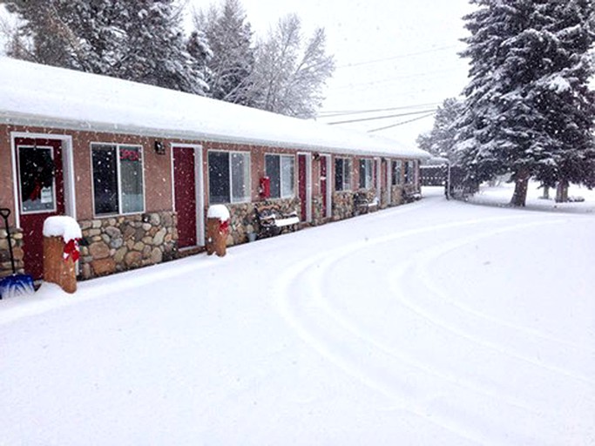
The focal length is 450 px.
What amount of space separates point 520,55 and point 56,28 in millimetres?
19099

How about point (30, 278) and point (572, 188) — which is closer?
point (30, 278)

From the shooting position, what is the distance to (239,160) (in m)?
11.0

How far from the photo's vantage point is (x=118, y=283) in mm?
7035

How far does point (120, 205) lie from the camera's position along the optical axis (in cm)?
804

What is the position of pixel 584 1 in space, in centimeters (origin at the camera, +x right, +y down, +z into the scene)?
(1184, -913, 1839)

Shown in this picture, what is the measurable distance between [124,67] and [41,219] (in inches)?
786

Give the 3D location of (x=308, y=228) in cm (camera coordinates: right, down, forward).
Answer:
(35, 17, 1372)

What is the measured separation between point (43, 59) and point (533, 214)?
76.1ft

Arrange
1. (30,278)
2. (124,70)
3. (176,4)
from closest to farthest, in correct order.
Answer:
(30,278) → (124,70) → (176,4)

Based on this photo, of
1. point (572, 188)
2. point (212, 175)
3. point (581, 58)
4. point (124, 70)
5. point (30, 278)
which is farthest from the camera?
point (572, 188)

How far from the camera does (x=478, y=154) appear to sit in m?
19.6

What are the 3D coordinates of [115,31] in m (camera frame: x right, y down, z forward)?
(-9.81, -10.30, 24.06)

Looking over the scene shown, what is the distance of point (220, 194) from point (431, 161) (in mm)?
21309

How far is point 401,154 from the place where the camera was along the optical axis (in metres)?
20.3

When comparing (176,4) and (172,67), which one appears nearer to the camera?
(172,67)

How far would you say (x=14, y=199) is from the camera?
6434 mm

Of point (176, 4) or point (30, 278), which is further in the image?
point (176, 4)

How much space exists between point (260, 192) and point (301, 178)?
2.65m

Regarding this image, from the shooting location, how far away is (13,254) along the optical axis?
628cm

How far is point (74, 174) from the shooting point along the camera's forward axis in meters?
7.25

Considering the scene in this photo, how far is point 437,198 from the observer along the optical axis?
24594 millimetres

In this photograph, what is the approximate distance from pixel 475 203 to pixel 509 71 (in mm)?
6052
